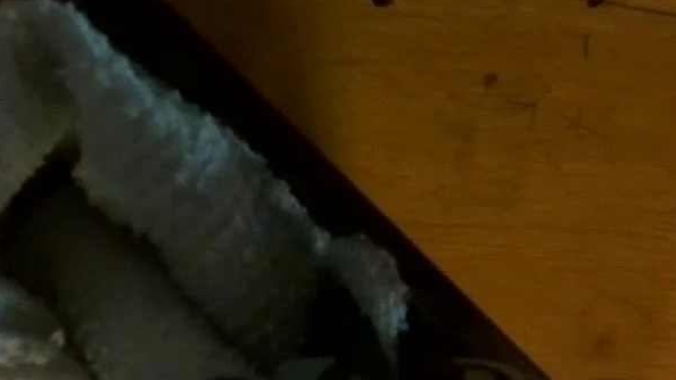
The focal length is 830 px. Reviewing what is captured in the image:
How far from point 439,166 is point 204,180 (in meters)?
0.152

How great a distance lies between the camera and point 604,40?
31.5 cm

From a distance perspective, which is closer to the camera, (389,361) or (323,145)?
(389,361)

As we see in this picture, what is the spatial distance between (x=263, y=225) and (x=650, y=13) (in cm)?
21.0

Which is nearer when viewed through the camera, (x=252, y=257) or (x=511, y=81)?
(x=252, y=257)

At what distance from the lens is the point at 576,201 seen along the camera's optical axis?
1.036 ft

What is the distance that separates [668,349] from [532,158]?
9.2cm

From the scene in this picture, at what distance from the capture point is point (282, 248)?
0.165 metres

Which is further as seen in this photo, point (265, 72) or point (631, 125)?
point (631, 125)

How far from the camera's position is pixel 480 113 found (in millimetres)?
303

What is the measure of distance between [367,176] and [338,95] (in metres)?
0.030

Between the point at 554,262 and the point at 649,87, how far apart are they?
0.071 metres

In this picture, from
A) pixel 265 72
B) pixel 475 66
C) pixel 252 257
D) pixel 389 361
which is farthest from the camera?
pixel 475 66

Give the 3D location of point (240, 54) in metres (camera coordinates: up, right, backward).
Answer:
(0.045, -0.033, -0.278)

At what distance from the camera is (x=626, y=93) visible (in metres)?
0.319

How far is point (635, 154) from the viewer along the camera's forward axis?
12.65 inches

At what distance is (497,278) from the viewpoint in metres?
0.309

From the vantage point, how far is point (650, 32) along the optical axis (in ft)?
1.049

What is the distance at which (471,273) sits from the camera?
1.004 feet

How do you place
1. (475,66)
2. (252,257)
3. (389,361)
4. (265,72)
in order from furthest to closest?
(475,66), (265,72), (252,257), (389,361)

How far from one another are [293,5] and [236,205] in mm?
136

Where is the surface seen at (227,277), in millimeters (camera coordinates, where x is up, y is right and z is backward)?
(-17, -22, -162)

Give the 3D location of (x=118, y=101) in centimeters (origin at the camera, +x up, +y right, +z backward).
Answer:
(1.7, -4.3, -15.9)
